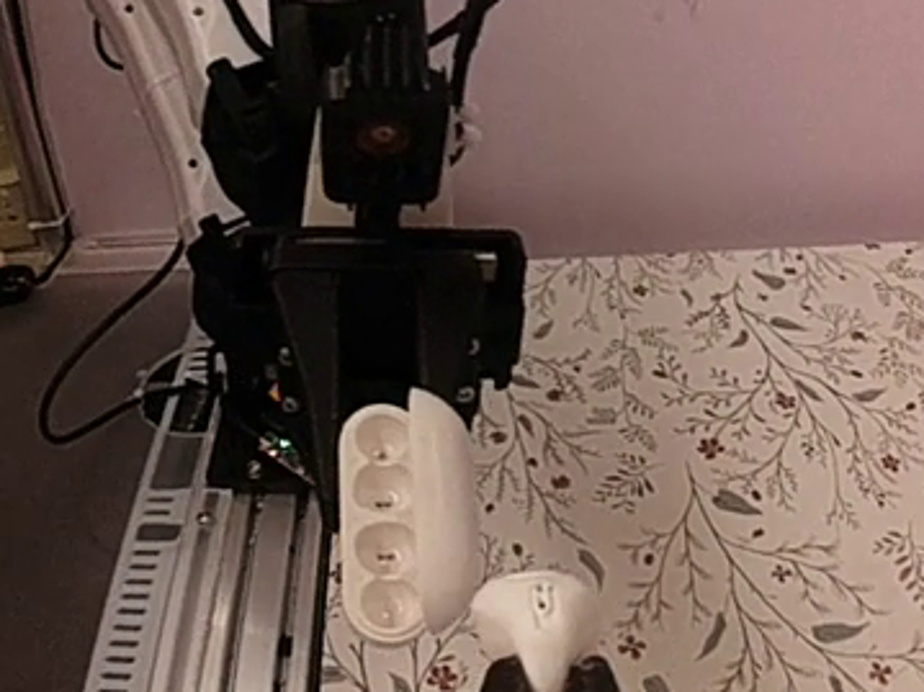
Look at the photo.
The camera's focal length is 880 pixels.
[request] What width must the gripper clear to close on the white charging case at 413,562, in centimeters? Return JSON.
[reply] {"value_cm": 3}
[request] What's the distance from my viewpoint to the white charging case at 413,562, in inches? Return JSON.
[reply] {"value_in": 8}
